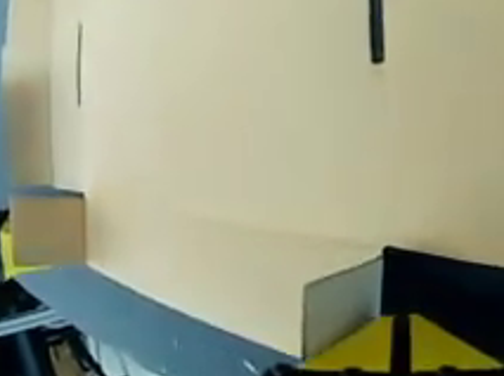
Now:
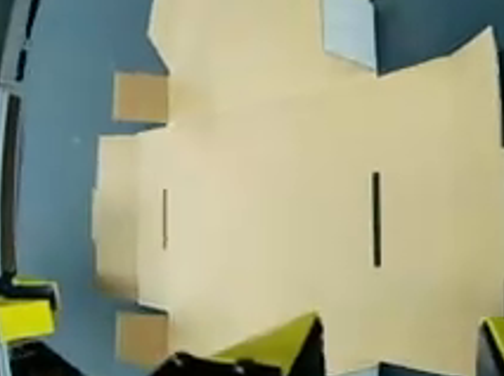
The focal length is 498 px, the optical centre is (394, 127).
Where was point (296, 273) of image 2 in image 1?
[251, 98]
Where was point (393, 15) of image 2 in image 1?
out of view
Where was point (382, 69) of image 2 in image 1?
out of view
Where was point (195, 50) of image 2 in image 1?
out of view
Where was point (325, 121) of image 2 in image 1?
out of view
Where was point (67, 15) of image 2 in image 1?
out of view
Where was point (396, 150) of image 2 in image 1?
out of view
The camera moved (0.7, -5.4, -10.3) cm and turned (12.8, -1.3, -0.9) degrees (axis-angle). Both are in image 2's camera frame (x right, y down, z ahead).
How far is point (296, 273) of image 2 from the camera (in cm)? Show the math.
Same point in image 1: (251, 98)
Lens distortion: too large to triangulate
Depth by eye ≈ 25.8 cm
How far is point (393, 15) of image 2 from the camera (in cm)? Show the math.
Same point in image 1: out of view, so can't triangulate
Depth by eye ≈ 24.8 cm
